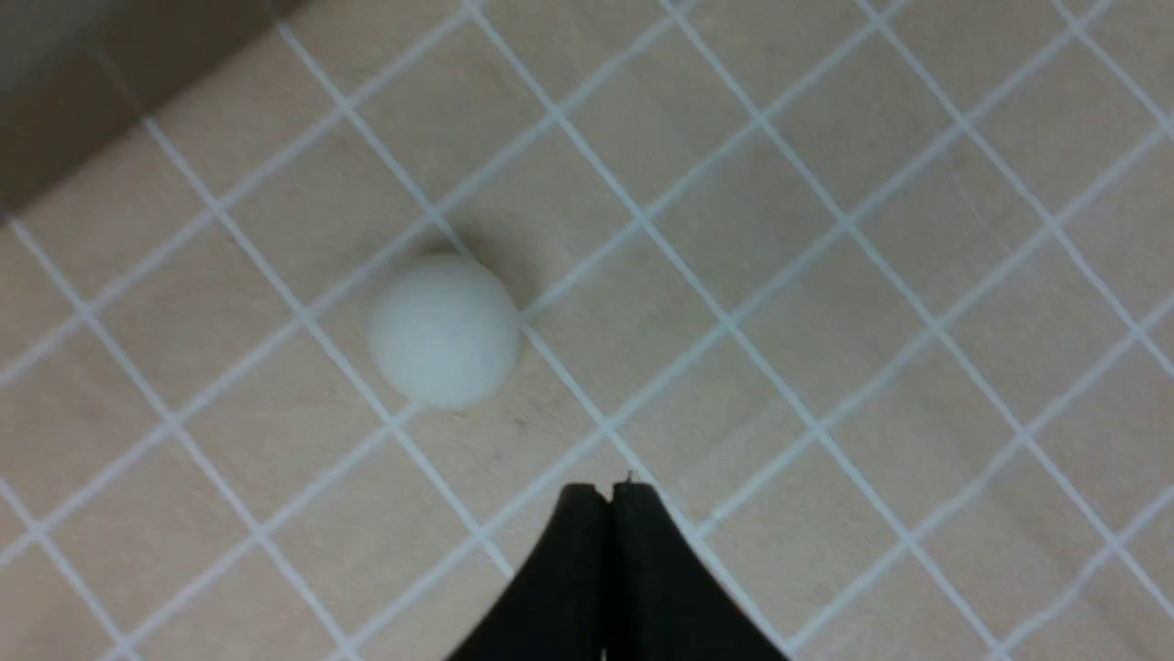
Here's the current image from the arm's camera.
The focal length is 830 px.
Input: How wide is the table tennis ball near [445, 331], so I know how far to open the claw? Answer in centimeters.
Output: Best guess: 3.9 centimeters.
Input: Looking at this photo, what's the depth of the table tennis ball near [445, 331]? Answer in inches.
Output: Maybe 8.0 inches.
